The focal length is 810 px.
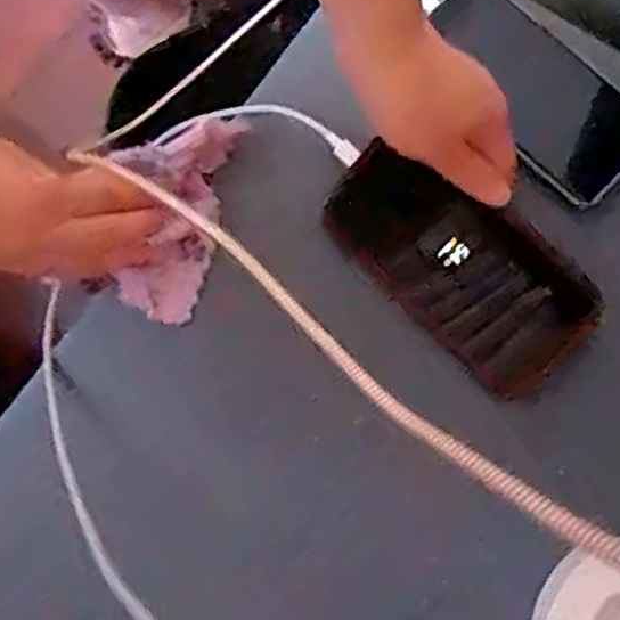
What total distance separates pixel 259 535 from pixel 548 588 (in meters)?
0.17

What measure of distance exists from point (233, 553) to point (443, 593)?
12.3 centimetres

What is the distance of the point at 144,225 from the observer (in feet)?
1.59

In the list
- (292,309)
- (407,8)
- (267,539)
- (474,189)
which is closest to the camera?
(292,309)

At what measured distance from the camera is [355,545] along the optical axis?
48.1cm

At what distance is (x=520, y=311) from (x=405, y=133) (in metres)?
0.12

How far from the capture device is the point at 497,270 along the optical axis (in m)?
0.45

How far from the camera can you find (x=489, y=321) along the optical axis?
456 millimetres

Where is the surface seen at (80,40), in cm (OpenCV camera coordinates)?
(-30.8, -37.2, 114.0)

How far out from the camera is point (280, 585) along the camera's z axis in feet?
1.56

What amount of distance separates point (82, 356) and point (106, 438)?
51 mm

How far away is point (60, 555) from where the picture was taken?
517mm

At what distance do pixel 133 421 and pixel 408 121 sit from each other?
243 millimetres

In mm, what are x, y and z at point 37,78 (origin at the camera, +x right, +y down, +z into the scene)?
(-366, -320, 1148)

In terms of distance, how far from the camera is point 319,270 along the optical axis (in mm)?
494

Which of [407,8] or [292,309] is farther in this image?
[407,8]

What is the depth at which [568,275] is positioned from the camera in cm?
44.1

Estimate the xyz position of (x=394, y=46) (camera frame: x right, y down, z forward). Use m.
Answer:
(0.041, -0.126, 0.375)

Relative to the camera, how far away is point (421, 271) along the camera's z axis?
0.47 m

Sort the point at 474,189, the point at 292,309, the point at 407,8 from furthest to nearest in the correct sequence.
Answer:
the point at 474,189 > the point at 407,8 > the point at 292,309

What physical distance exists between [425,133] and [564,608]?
25.8 centimetres

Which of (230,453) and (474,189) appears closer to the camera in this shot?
(474,189)

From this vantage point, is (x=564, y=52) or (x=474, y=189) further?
(x=564, y=52)
